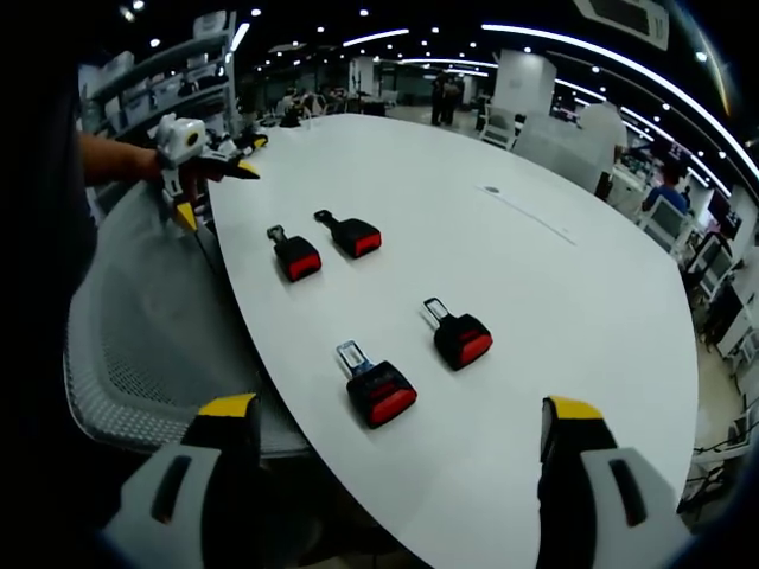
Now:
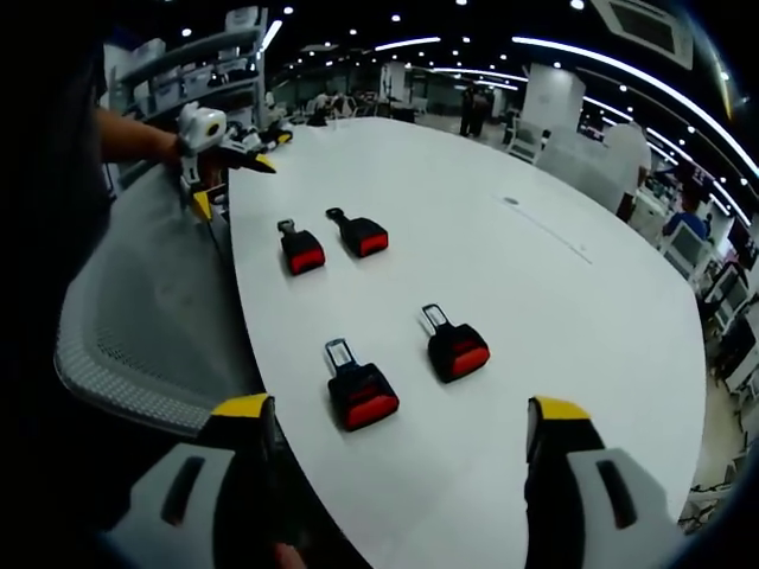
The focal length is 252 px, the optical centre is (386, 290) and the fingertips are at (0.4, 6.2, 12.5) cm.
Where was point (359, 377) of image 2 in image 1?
[376, 376]
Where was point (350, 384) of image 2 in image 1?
[368, 384]
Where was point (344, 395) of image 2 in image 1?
[365, 395]
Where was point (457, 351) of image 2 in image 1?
[462, 340]
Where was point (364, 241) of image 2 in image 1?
[358, 242]
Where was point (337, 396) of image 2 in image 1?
[357, 397]
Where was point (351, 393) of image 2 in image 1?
[371, 393]
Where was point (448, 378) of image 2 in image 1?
[457, 366]
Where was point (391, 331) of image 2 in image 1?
[396, 327]
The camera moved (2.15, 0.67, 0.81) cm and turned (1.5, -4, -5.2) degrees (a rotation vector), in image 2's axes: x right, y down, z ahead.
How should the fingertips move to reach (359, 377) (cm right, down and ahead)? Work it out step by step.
Match in image 1: (376, 376)
Lens distortion: small
With the camera's turn undone = (376, 376) rotated by (-1.5, 4, 5.2) degrees = (385, 383)
Shift in x = 385 − 359 = 26 px
Pixels from centre = 385 − 386 = -1 px
Depth = (focal length × move right − pixels from centre × move ahead) / shift = (252 × 2.15 − (-1) × 0.81) / 26 = (541.8 − (-0.81)) / 26 = 542.61 / 26 = 20.9 cm
Right of the camera ≈ -2.3 cm
Down from the camera ≈ 7.6 cm
Offset = (right, down, depth) − fingertips = (-2.3, 7.6, 20.9) − (0.4, 6.2, 12.5) = (-2.7, 1.4, 8.4) cm
Between the fingers? no
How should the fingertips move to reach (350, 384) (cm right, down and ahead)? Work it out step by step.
Match in image 1: (368, 384)
Lens distortion: small
With the camera's turn undone = (368, 384) rotated by (-1.5, 4, 5.2) degrees = (377, 390)
Shift in x = 377 − 350 = 27 px
Pixels from centre = 377 − 386 = -9 px
Depth = (focal length × move right − pixels from centre × move ahead) / shift = (252 × 2.15 − (-9) × 0.81) / 27 = (541.8 − (-7.29)) / 27 = 549.09 / 27 = 20.3 cm
Right of the camera ≈ -3.1 cm
Down from the camera ≈ 8.1 cm
Offset = (right, down, depth) − fingertips = (-3.1, 8.1, 20.3) − (0.4, 6.2, 12.5) = (-3.5, 1.9, 7.8) cm
Between the fingers? no
